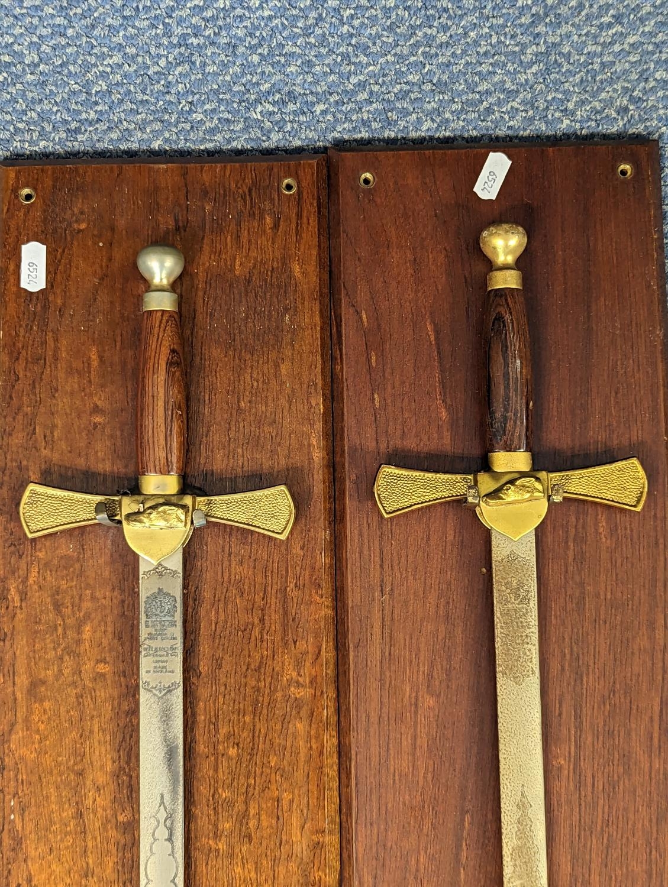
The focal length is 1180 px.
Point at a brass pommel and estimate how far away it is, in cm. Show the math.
Location: (160, 276)
Edges: (159, 243), (161, 310)
Span in the image = √((161 − 159)² + (310 − 243)²) = 67 px
Real span ≈ 4.7 cm
Depth = focal length × real span / span in the image = 1180 × 4.7 / 67 = 82.8 cm
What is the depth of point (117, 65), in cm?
84.0
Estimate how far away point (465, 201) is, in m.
0.85
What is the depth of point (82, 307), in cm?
85.1
